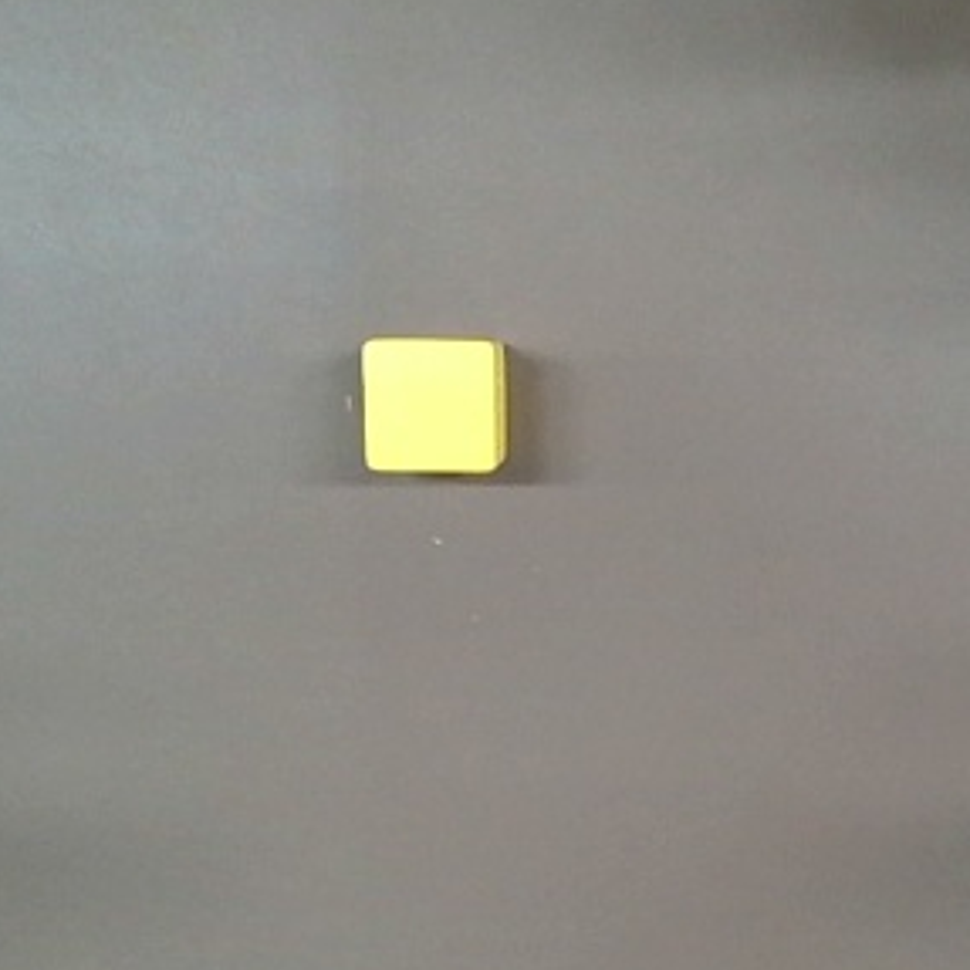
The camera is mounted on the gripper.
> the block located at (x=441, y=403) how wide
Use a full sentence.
The width of the block located at (x=441, y=403) is 5.4 cm.
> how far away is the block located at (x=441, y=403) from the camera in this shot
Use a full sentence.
The block located at (x=441, y=403) has a depth from the camera of 49.7 cm.
